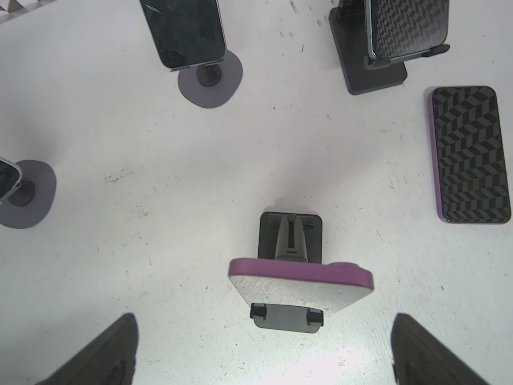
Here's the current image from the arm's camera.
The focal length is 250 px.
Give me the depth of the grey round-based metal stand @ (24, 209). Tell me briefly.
Looking through the camera, the grey round-based metal stand @ (24, 209) is about 32.4 cm away.
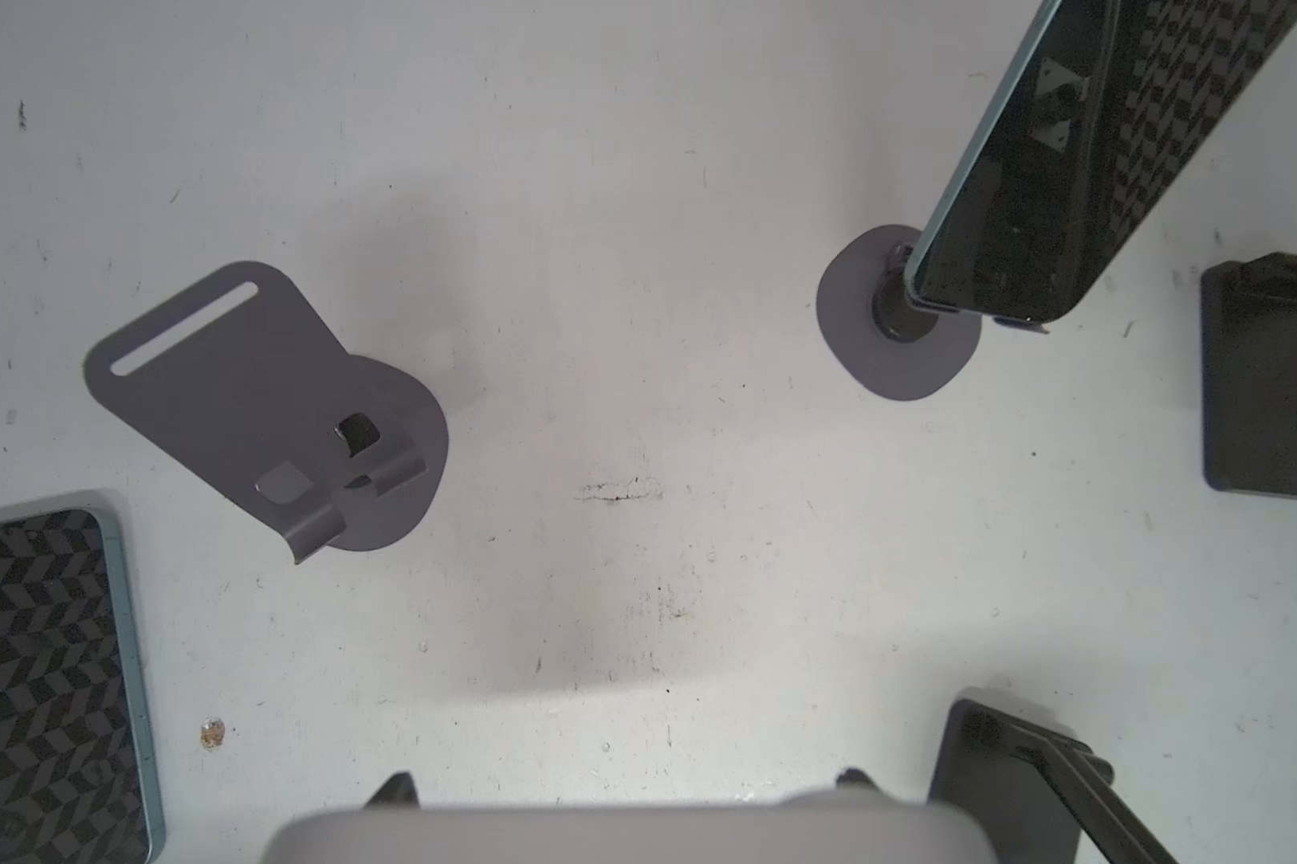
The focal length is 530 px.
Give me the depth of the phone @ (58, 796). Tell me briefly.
Looking through the camera, the phone @ (58, 796) is about 22.3 cm away.
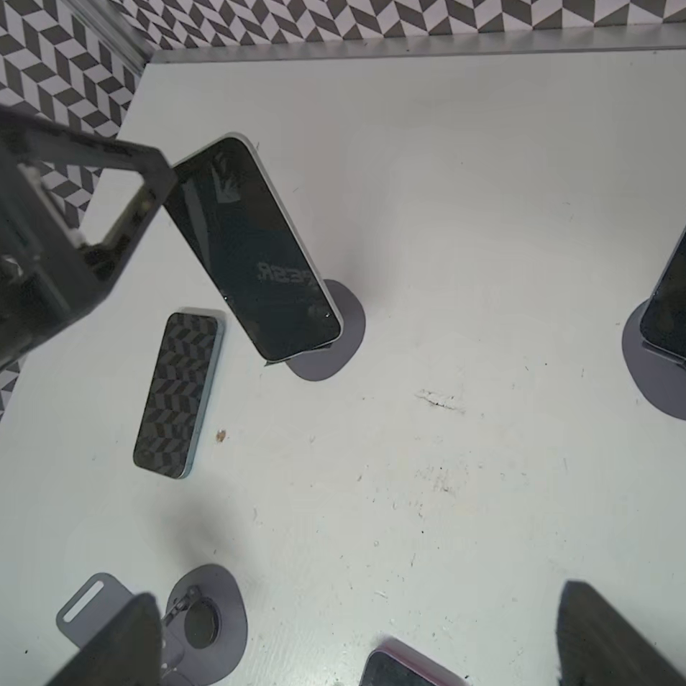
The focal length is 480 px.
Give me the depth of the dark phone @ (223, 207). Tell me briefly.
Looking through the camera, the dark phone @ (223, 207) is about 30.3 cm away.
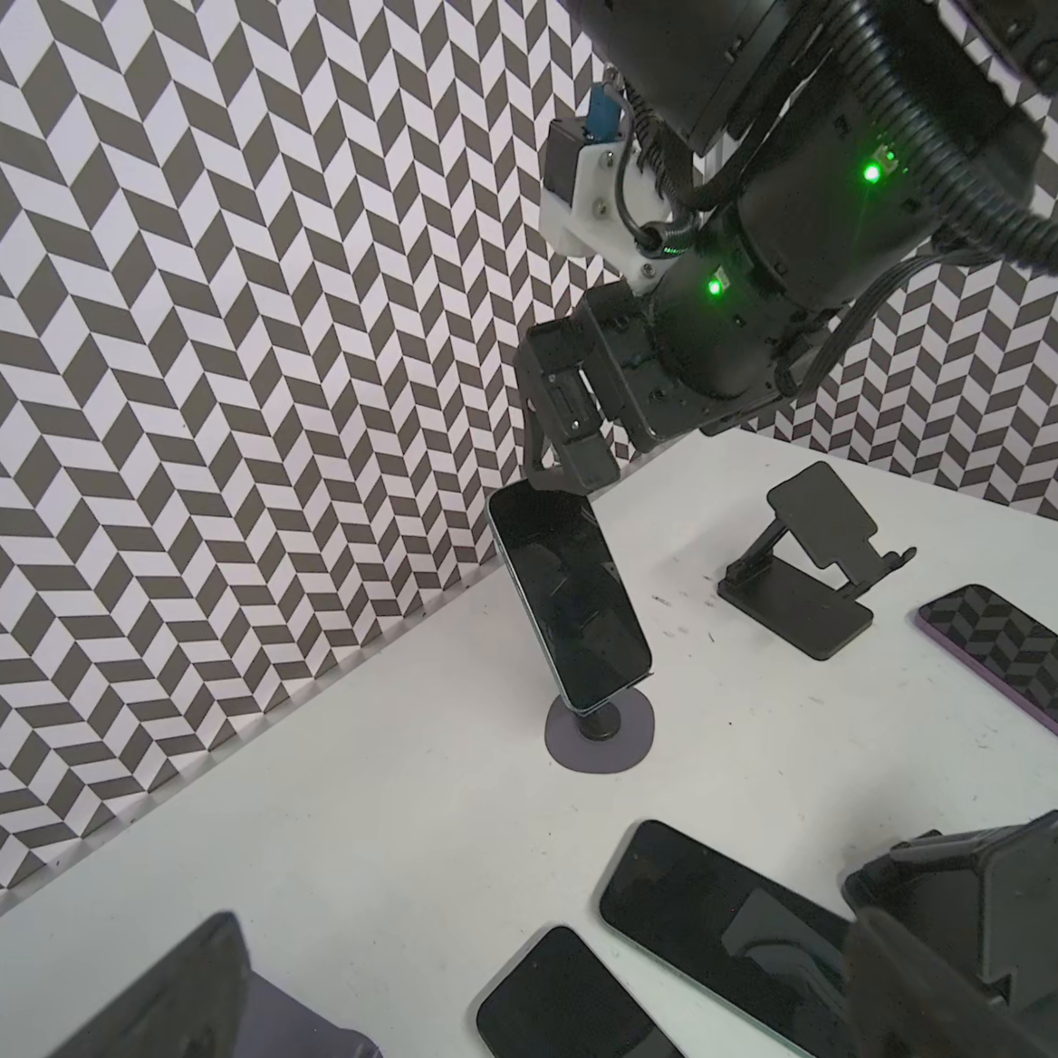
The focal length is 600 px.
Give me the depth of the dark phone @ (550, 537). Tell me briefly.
Looking through the camera, the dark phone @ (550, 537) is about 40.9 cm away.
